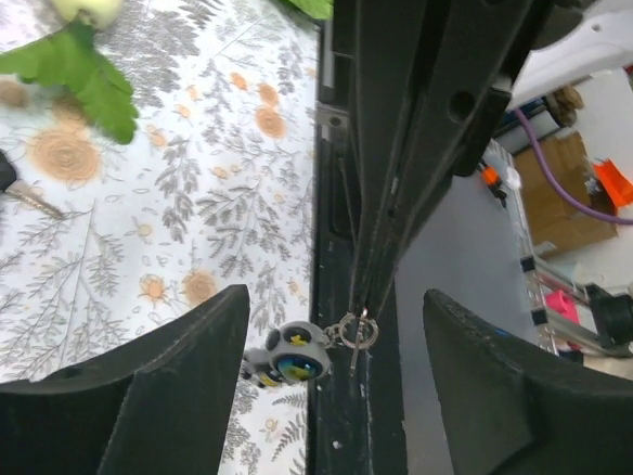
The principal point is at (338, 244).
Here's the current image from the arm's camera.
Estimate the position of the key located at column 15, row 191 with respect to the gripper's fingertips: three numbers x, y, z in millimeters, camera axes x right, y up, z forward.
(-216, 54, 134)
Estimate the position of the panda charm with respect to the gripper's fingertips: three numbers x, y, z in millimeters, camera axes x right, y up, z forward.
(-17, -28, 25)
